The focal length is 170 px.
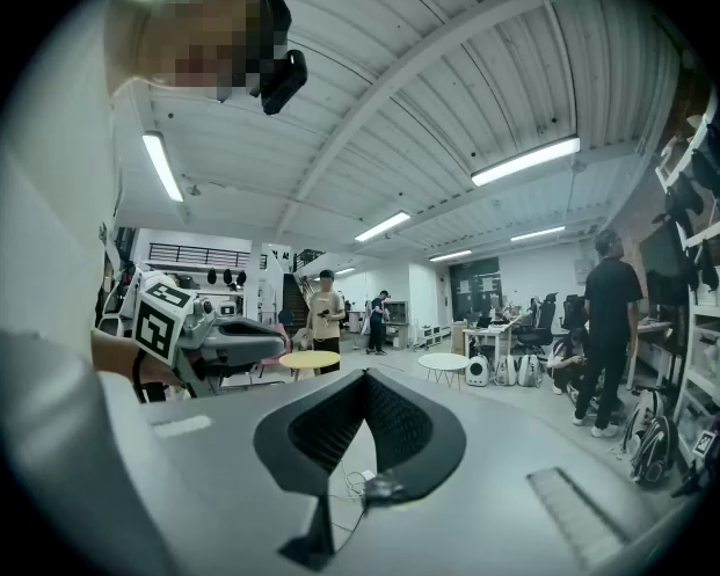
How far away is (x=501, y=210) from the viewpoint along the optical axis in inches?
98.46

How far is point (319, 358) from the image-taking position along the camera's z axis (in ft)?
5.359

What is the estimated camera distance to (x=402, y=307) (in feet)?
15.446

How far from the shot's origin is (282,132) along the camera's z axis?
129.8cm

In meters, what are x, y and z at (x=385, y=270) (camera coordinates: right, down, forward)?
(0.791, -0.540, 5.345)

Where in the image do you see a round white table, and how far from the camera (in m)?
[444, 364], 1.408 m

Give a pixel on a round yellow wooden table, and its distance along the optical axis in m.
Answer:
(308, 362), 1.505 m

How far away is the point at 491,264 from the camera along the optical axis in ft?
14.184

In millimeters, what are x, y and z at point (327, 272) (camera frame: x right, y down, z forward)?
(-408, -188, 2164)

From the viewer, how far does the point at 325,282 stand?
216.5 centimetres

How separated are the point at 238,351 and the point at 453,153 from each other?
2.384 meters

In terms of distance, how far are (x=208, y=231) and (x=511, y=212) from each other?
5982 millimetres

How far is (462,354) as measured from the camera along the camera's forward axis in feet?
8.269

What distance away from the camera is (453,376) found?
244.8 cm

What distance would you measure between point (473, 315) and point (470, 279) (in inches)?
99.65

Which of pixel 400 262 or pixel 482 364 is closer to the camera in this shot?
pixel 482 364

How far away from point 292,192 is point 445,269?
16.108 ft

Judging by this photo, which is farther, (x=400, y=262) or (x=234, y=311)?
(x=400, y=262)
